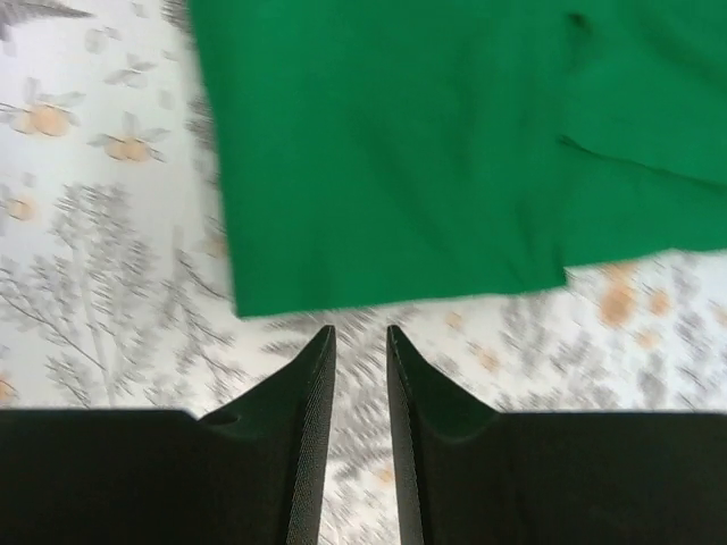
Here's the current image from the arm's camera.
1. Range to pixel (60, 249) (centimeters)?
21.0 centimeters
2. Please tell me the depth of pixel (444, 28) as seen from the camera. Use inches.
8.7 inches
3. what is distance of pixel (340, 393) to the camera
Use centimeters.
26.5 centimeters
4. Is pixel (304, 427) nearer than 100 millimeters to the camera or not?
yep
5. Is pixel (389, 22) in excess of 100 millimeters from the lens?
yep
